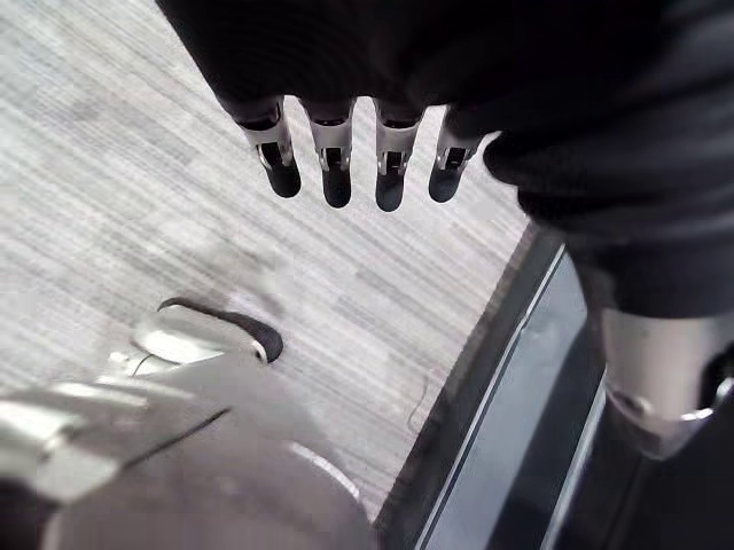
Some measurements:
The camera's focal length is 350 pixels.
Prompt: Please compute the straight-line distance between the surface at (x=313, y=469) and the surface at (x=124, y=435). A rough figure will do.
Response: 8 cm.

Prompt: Which is nearer to us in this shot, the surface at (x=639, y=437) or the surface at (x=77, y=215)?
Response: The surface at (x=639, y=437).

Prompt: Estimate depth: the surface at (x=28, y=527). A rough figure will do.
Response: 9 cm.

Prompt: Has the surface at (x=313, y=469) got more than 9 cm of space between it and the camera? Return a boolean.
Response: True

Prompt: Quick one: depth of the surface at (x=164, y=213)? A rough figure will do.
Response: 51 cm.

